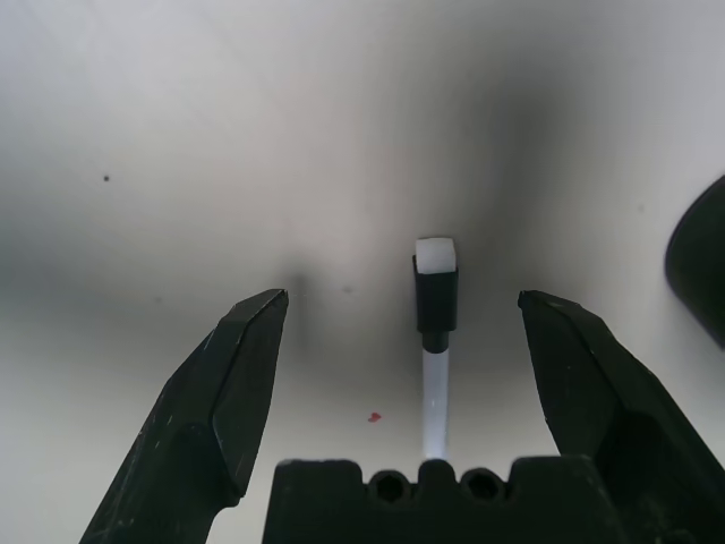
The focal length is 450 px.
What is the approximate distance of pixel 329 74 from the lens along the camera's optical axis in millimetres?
107

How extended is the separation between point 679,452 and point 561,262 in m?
0.077

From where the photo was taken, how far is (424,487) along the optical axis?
0.198ft

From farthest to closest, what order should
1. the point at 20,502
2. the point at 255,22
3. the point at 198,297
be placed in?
the point at 20,502
the point at 198,297
the point at 255,22

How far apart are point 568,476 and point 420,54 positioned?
9.1cm

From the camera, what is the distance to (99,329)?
153mm

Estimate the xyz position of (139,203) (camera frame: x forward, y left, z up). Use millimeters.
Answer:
(126, 62, 19)

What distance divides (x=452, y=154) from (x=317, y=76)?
0.130 feet

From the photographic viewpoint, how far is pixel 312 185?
123 mm

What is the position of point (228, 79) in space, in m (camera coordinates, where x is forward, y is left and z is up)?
(0.107, 0.031, 0.046)

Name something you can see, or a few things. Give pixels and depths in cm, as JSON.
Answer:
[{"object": "white marker", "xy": [435, 341], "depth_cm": 15.1}]

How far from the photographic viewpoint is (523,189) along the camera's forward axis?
123 millimetres

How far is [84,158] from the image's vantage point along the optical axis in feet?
0.388

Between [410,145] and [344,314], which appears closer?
[410,145]

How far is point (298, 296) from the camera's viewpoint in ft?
0.475

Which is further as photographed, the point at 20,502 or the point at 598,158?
the point at 20,502

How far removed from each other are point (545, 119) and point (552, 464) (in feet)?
0.277

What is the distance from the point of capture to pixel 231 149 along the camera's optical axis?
11.7 centimetres
